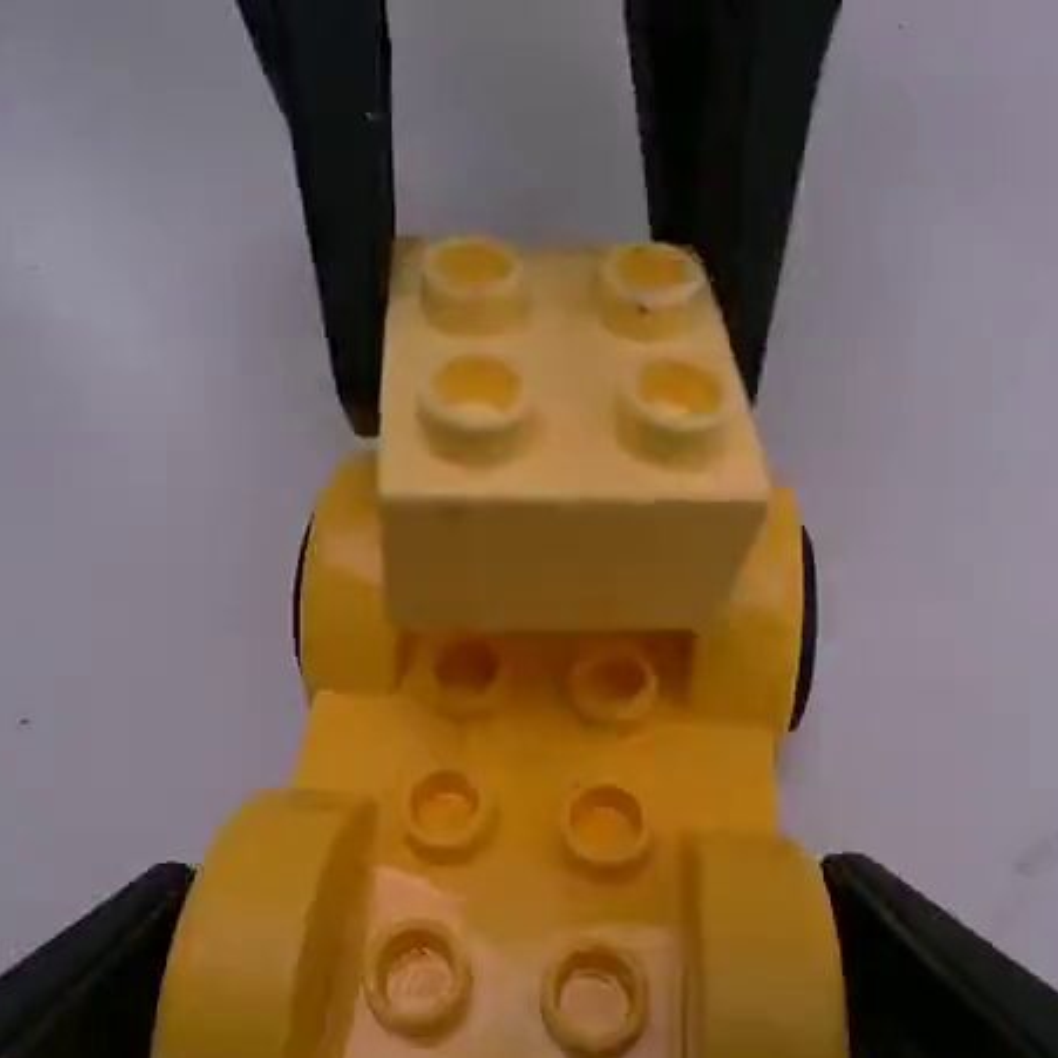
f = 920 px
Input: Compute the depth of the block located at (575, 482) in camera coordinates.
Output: 73 mm
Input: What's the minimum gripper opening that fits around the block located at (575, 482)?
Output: 31 mm
